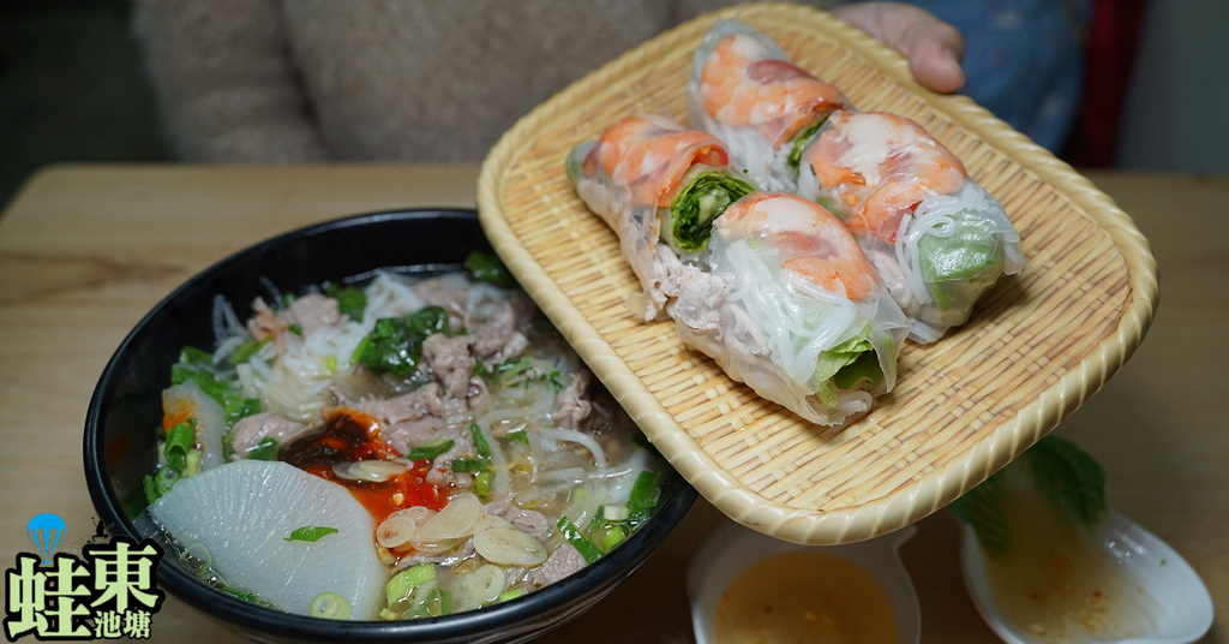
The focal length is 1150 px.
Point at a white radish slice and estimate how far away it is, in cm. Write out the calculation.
Pixel: (263, 528)
Edge pixels: (169, 490), (387, 579)
Apparent size = sqrt((387 - 169)^2 + (579 - 490)^2) = 235 px
Physical size: about 7.4 cm
Depth = focal length * physical size / apparent size = 1150 * 7.4 / 235 = 36.2 cm
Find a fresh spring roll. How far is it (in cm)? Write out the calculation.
Pixel: (795, 308)
Edge pixels: (715, 221), (873, 399)
Apparent size = sqrt((873 - 715)^2 + (399 - 221)^2) = 238 px
Physical size: about 7.3 cm
Depth = focal length * physical size / apparent size = 1150 * 7.3 / 238 = 35.3 cm
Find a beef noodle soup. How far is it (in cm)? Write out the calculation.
Pixel: (393, 452)
Edge pixels: (160, 452), (654, 452)
Apparent size = 654 - 160 = 494 px
Physical size: about 17.1 cm
Depth = focal length * physical size / apparent size = 1150 * 17.1 / 494 = 39.8 cm
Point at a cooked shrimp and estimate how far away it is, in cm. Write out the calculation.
Pixel: (803, 240)
Edge pixels: (735, 203), (877, 284)
Apparent size = sqrt((877 - 735)^2 + (284 - 203)^2) = 163 px
Physical size: about 5.2 cm
Depth = focal length * physical size / apparent size = 1150 * 5.2 / 163 = 36.7 cm
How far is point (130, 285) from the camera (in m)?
0.55
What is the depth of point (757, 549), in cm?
38.7
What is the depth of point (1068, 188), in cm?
39.7
